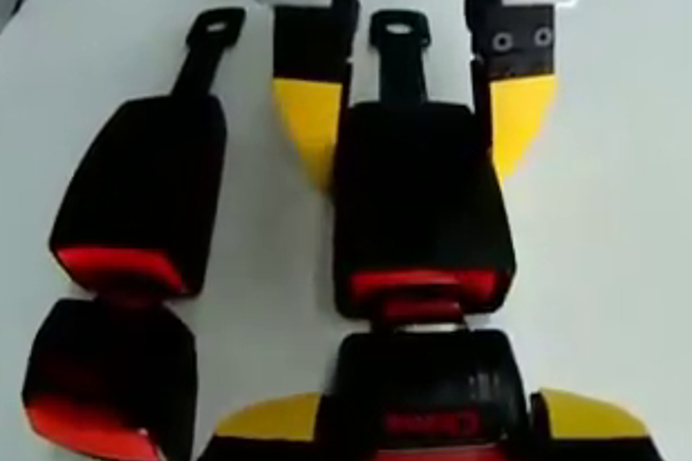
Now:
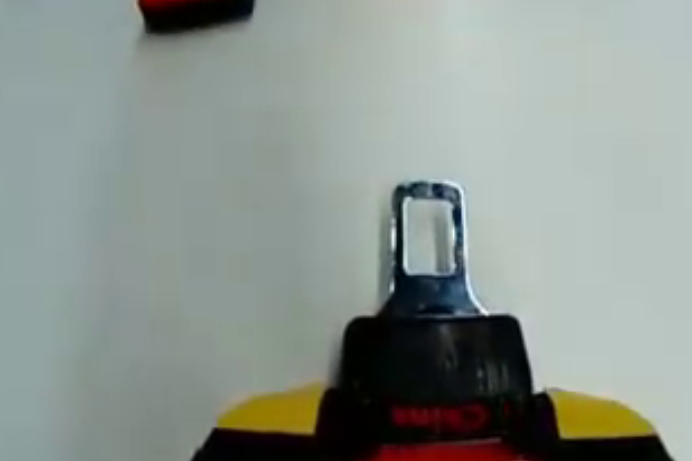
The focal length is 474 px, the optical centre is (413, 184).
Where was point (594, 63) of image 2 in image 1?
out of view
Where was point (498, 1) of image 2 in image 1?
hidden
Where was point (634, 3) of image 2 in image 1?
out of view
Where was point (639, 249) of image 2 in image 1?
out of view
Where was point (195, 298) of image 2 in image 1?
out of view
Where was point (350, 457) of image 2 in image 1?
on the gripper
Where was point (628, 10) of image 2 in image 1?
out of view
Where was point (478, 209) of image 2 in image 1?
out of view
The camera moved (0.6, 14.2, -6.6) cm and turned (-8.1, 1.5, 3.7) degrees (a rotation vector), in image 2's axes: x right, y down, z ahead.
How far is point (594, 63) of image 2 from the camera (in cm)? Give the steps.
In image 1: out of view, so can't triangulate
Depth by eye ≈ 18.8 cm
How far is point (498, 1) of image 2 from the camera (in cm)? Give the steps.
In image 1: hidden, so can't triangulate
Depth by eye ≈ 20.1 cm
